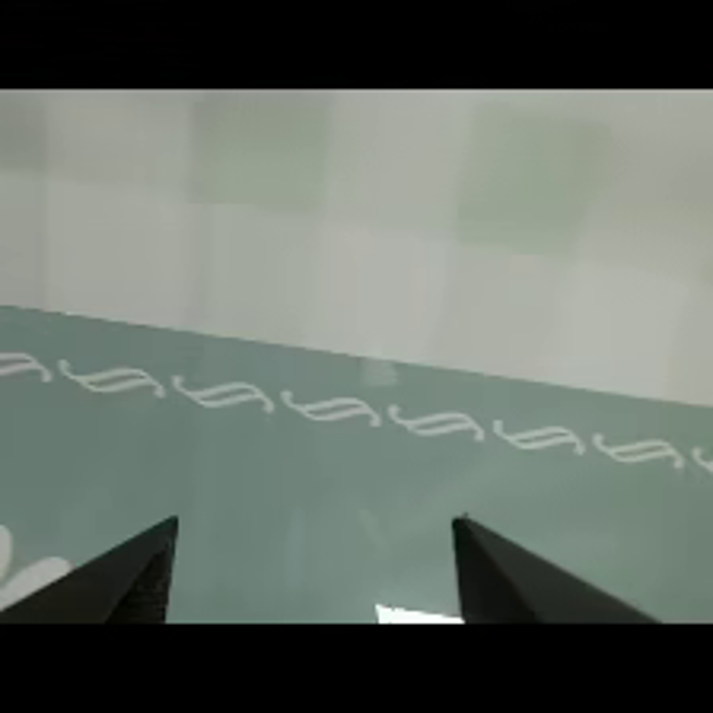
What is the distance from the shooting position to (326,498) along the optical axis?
0.27 metres

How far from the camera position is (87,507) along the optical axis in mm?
264

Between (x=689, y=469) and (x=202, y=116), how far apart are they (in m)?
0.21

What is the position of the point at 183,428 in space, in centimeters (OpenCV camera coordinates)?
(-4.4, 1.1, 25.5)

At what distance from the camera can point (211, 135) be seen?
223 mm

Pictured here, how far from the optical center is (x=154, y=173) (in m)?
0.23

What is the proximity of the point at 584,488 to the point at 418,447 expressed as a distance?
0.07 meters

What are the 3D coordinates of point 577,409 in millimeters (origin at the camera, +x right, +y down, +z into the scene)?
(96, 5, 262)

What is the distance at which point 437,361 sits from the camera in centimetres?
25.2

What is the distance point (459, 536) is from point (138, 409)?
121 millimetres

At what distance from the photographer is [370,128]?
0.22 m

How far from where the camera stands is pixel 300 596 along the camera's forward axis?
0.28m

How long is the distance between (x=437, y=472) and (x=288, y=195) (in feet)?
0.37

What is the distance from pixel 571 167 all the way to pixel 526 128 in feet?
0.06

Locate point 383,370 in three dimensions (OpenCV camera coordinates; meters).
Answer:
(0.026, -0.009, 0.253)

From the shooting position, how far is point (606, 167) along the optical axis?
0.23 m

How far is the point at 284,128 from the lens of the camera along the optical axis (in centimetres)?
22.3

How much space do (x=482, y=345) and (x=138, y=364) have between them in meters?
0.12
